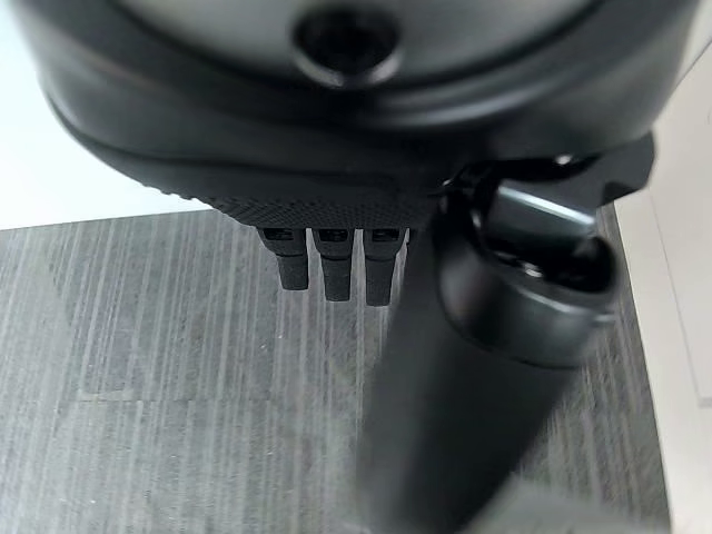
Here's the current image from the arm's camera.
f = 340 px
Which one is farther, camera-wise: the spot at pixel (438, 208) or the spot at pixel (673, 494)? Reply in plain English. The more distant is the spot at pixel (673, 494).
From where the camera stands, is the spot at pixel (188, 388) or the spot at pixel (426, 347) closer? Reply in plain English. The spot at pixel (426, 347), I think.
Determine whether the spot at pixel (560, 393) or the spot at pixel (99, 484) is closer to the camera. Reply in plain English. The spot at pixel (560, 393) is nearer the lens.
